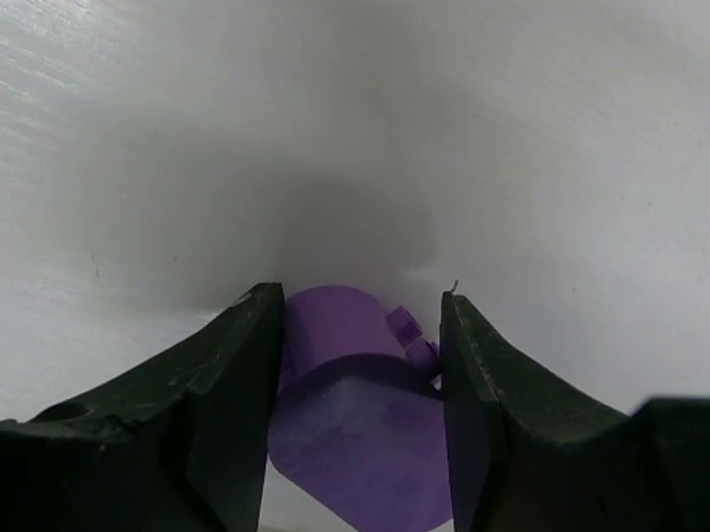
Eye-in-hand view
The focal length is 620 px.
Query: Give me the depth of the spot at pixel (204, 229). Round it. Reply in plain English.
Result: I'd estimate 0.14 m.
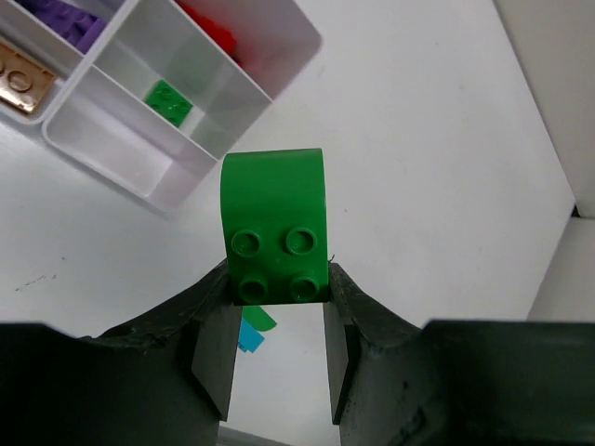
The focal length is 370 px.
Query: Give me the depth of the spot at pixel (367, 73). Round it. Reply in plain English.
Result: I'd estimate 0.43 m.
